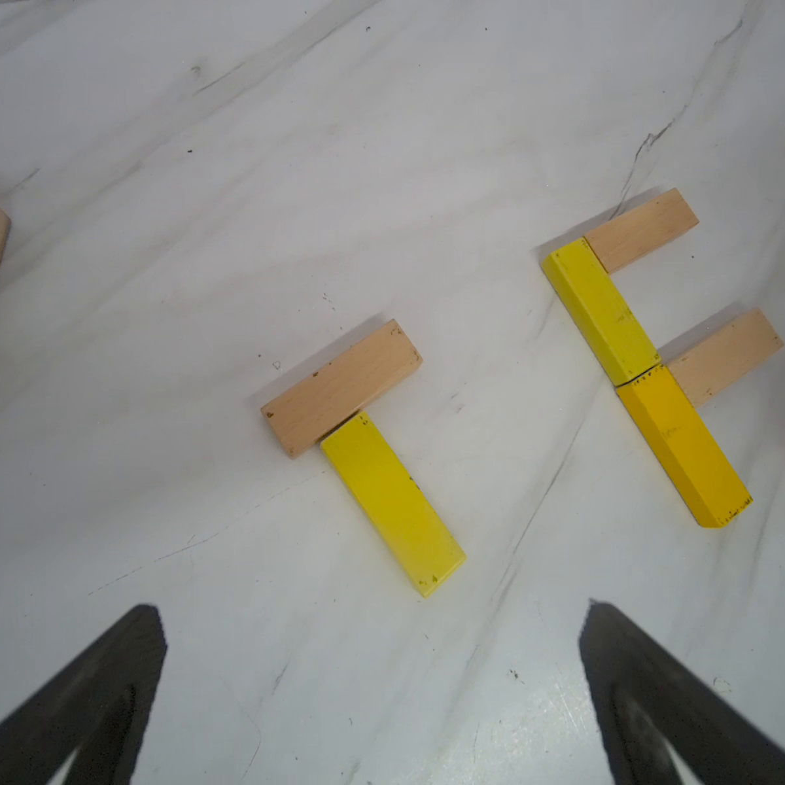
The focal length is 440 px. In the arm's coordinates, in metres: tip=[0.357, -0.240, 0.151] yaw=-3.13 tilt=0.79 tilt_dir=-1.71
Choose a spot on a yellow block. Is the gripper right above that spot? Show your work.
Yellow block: pixel (383, 486)
Where the gripper would land: (335, 573)
Error right in the image ≈ 0.021 m
Error up in the image ≈ 0.040 m
Image right, in the arm's axes = (cos(yaw), sin(yaw)) = (cos(-3.13), sin(-3.13)) = (-1.000, -0.012)
Image up, in the arm's axes = (-sin(yaw), cos(yaw)) = (0.012, -1.000)
Move = error right × image right + error up × image up = 0.021 × (-1.000, -0.012) + 0.040 × (0.012, -1.000) = (-0.021, -0.040) m
Goal = tip + move = (0.357, -0.240) + (-0.021, -0.040) = (0.336, -0.280) m
Length of the move = √((-0.021)² + (-0.040)²) = 0.045 m
Lined up (within 0.02 m)? 0.045 ≥ 0.02, so no
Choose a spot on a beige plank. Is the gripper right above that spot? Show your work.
Beige plank: pixel (326, 399)
Where the gripper would land: (335, 573)
Error right in the image ≈ -0.008 m
Error up in the image ≈ 0.082 m
Image right, in the arm's axes = (cos(yaw), sin(yaw)) = (cos(-3.13), sin(-3.13)) = (-1.000, -0.012)
Image up, in the arm's axes = (-sin(yaw), cos(yaw)) = (0.012, -1.000)
Move = error right × image right + error up × image up = -0.008 × (-1.000, -0.012) + 0.082 × (0.012, -1.000) = (0.009, -0.082) m
Goal = tip + move = (0.357, -0.240) + (0.009, -0.082) = (0.366, -0.322) m
Length of the move = √(0.009² + (-0.082)²) = 0.082 m
Lined up (within 0.02 m)? 0.082 ≥ 0.02, so no
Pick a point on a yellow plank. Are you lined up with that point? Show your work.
Yellow plank: pixel (605, 320)
Where the gripper would land: (335, 573)
Error right in the image ≈ 0.162 m
Error up in the image ≈ 0.134 m
Image right, in the arm's axes = (cos(yaw), sin(yaw)) = (cos(-3.13), sin(-3.13)) = (-1.000, -0.012)
Image up, in the arm's axes = (-sin(yaw), cos(yaw)) = (0.012, -1.000)
Move = error right × image right + error up × image up = 0.162 × (-1.000, -0.012) + 0.134 × (0.012, -1.000) = (-0.160, -0.136) m
Goal = tip + move = (0.357, -0.240) + (-0.160, -0.136) = (0.197, -0.376) m
Length of the move = √((-0.160)² + (-0.136)²) = 0.210 m
Lined up (within 0.02 m)? 0.210 ≥ 0.02, so no
